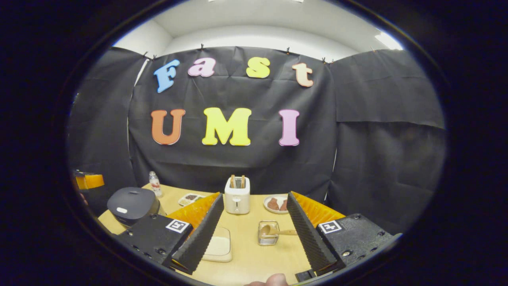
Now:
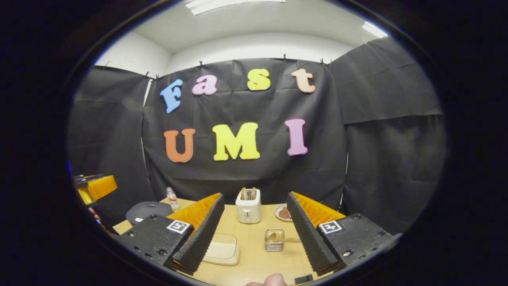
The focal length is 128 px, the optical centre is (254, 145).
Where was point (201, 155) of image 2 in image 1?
[188, 138]
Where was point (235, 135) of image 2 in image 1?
[226, 119]
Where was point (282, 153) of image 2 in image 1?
[274, 142]
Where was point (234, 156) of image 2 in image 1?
[223, 141]
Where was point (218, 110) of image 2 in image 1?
[212, 93]
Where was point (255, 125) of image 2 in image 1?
[249, 112]
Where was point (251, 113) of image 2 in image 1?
[246, 99]
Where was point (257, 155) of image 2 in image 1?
[247, 142]
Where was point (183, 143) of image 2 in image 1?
[171, 125]
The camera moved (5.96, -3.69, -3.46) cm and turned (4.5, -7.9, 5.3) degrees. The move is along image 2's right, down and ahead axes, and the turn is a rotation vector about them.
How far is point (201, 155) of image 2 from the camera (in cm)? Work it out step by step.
Match in image 1: (188, 138)
Lens distortion: too large to triangulate
Depth by eye ≈ 96.5 cm
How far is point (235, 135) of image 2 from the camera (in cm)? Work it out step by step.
Match in image 1: (226, 119)
Lens distortion: small
Without the rotation = (226, 119) rotated by (-4.5, 7.9, -5.3) degrees = (243, 132)
Disparity in x = 243 - 235 = 8 px, too small to triangulate
Depth by eye ≈ 98.9 cm
